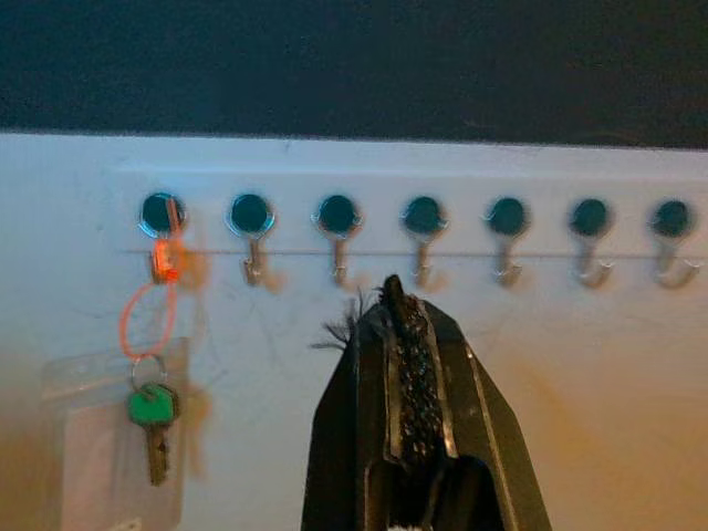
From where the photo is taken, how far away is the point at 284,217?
0.210m

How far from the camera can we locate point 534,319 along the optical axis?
217 mm

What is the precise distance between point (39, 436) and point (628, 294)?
0.288 m

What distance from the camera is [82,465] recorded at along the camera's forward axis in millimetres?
209

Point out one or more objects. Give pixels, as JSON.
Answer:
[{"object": "clear plastic tag", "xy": [94, 444]}]

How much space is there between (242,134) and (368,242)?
7.7 centimetres

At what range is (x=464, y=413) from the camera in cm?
7.3

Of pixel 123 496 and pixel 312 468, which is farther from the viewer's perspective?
pixel 123 496

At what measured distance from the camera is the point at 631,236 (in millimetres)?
212

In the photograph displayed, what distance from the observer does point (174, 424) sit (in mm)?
211

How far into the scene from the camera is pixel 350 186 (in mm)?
209

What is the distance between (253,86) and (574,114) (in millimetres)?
147

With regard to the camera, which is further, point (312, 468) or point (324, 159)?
point (324, 159)

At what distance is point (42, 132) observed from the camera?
0.205 metres

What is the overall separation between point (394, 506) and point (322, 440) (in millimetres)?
15

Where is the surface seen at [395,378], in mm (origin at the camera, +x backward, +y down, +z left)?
(-78, 21, -7)

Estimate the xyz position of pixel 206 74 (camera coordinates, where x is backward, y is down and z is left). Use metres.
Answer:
(-0.204, -0.085, 0.068)
